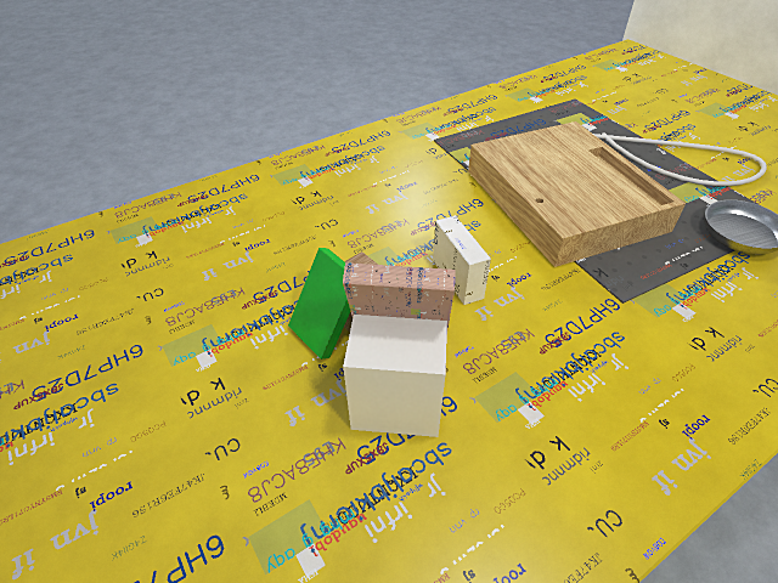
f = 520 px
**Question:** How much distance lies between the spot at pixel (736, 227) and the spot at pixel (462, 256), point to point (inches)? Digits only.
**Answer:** 14.3

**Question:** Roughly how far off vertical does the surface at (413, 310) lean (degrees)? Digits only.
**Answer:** 20

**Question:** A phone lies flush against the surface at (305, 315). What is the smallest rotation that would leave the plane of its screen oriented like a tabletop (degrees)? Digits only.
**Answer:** 57

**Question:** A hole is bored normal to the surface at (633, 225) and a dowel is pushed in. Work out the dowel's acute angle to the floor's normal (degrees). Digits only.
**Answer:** 89

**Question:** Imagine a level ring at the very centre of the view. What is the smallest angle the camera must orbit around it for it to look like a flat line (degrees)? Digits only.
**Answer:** 46

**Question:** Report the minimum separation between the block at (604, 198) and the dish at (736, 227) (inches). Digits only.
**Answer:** 1.3

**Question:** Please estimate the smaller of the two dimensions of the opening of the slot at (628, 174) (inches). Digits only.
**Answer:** 0.9

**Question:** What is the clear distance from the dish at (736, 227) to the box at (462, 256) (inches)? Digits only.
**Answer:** 11.4

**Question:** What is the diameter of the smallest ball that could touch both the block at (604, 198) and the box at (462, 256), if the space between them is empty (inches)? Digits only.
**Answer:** 3.8

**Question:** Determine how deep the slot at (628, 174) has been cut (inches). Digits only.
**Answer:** 0.6

